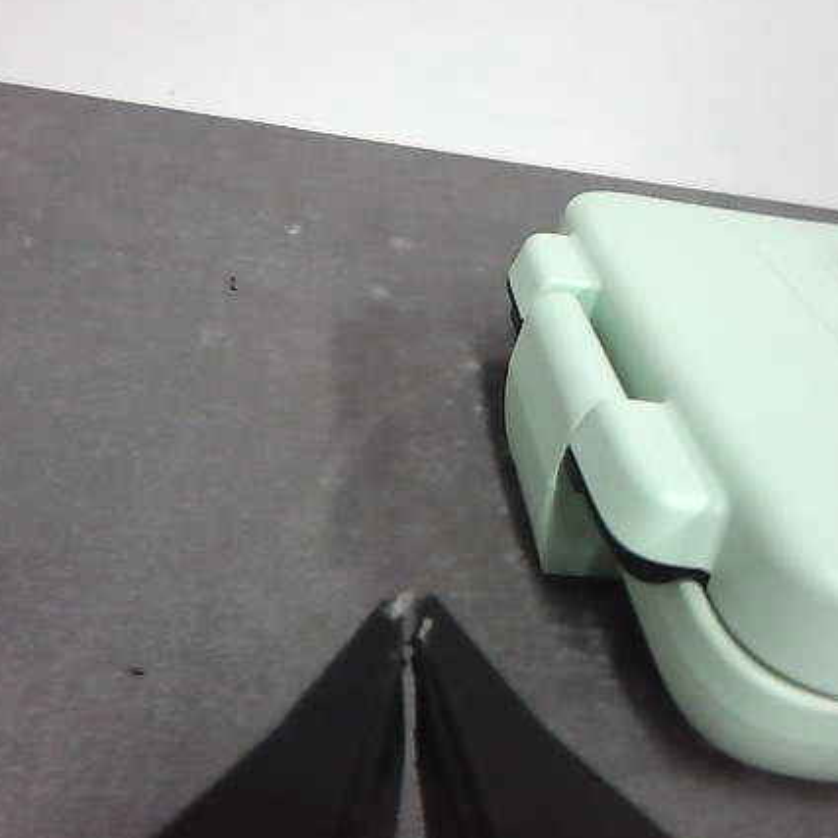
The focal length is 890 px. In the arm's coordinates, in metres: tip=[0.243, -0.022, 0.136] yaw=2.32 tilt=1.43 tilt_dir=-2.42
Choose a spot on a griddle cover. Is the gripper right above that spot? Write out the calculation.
Griddle cover: at (787, 473)
Where the gripper would land: below the picture
Gap right in the picture ≈ 0.100 m
Gap up in the picture ≈ 0.097 m
Picture right, in the arm's axes = (cos(yaw), sin(yaw)) = (cos(2.32), sin(2.32)) = (-0.681, 0.732)
Picture up, in the arm's axes = (-sin(yaw), cos(yaw)) = (-0.732, -0.681)
Move = gap right * picture right + gap up * picture up = 0.100 * (-0.681, 0.732) + 0.097 * (-0.732, -0.681) = (-0.139, 0.007) m
Goal = tip + move = (0.243, -0.022) + (-0.139, 0.007) = (0.104, -0.015) m
Length of the move = sqrt((-0.139)^2 + 0.007^2) = 0.139 m
Lined up (within 0.02 m)? 0.139 >= 0.02, so no
